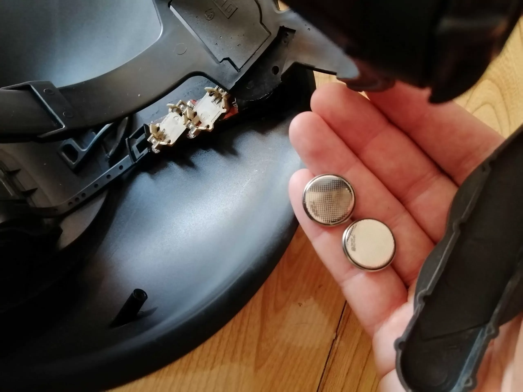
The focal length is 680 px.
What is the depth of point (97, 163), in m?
0.285
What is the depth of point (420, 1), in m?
0.159
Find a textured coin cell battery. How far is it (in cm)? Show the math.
Location: (329, 199)
Opposite edges: (305, 188), (352, 210)
Span in pixels = sqrt((352 - 305)^2 + (210 - 188)^2) = 52 px
Physical span: about 2.0 cm
Depth = focal length * physical span / span in pixels = 680 * 2.0 / 52 = 26.2 cm
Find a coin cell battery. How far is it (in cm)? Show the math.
Location: (369, 244)
Opposite edges: (346, 228), (391, 261)
Span in pixels = sqrt((391 - 346)^2 + (261 - 228)^2) = 56 px
Physical span: about 2.0 cm
Depth = focal length * physical span / span in pixels = 680 * 2.0 / 56 = 24.3 cm
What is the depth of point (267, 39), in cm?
25.5
